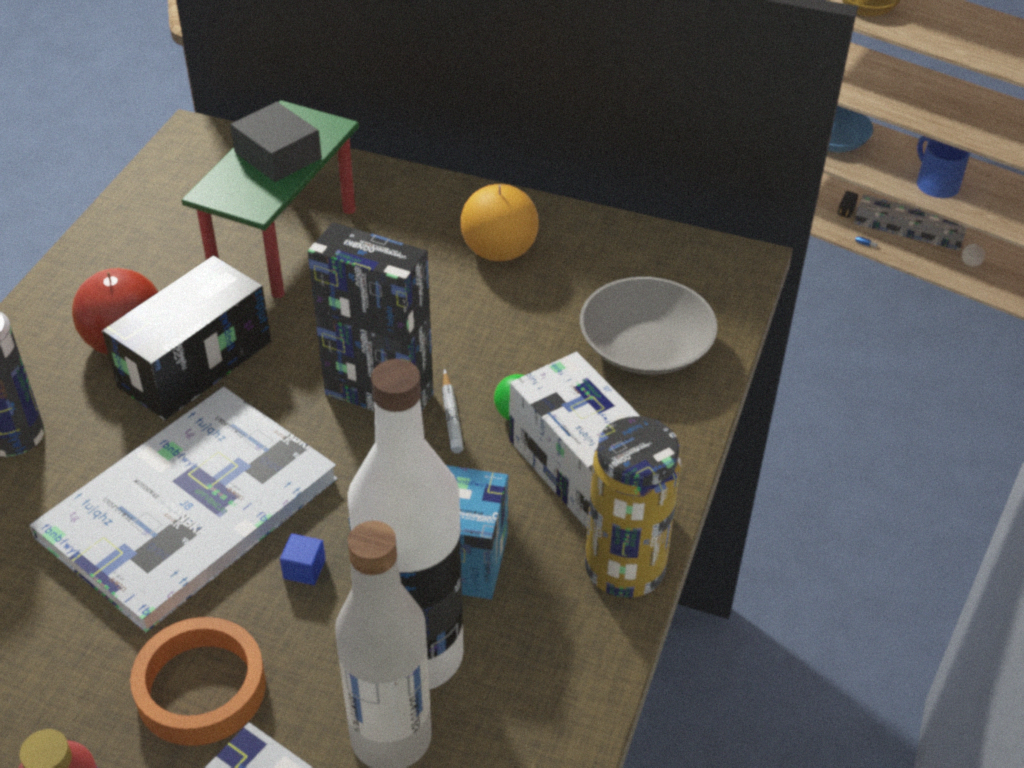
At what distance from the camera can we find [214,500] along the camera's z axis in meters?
1.162

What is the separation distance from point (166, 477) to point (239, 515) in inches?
3.09

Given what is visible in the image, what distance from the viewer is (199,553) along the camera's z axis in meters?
1.123

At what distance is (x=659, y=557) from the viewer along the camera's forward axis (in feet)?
3.578

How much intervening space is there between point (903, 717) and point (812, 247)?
0.974m

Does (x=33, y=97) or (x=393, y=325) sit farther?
(x=33, y=97)

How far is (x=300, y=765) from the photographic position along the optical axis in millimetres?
945

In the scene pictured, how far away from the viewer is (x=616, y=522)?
105.1 centimetres

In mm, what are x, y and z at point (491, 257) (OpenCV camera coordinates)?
(-20, -125, 1384)

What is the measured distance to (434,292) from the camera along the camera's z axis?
1.375m

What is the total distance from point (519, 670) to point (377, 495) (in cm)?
23.3

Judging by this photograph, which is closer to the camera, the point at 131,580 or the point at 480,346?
the point at 131,580

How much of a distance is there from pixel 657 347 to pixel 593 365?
0.212 feet

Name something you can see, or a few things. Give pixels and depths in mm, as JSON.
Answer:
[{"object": "bottle", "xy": [383, 655], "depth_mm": 909}]

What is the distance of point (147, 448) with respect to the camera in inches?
47.32

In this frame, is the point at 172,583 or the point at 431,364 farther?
the point at 431,364

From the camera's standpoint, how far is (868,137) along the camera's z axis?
2470mm

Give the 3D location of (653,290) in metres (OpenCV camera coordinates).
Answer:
(0.137, -0.090, 1.349)
